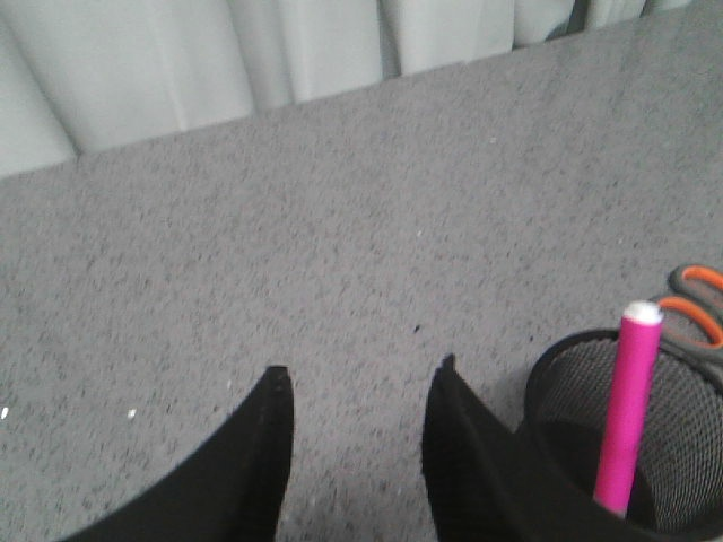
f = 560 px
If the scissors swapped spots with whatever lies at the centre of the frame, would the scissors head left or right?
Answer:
Left
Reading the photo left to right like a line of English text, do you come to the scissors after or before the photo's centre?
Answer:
After
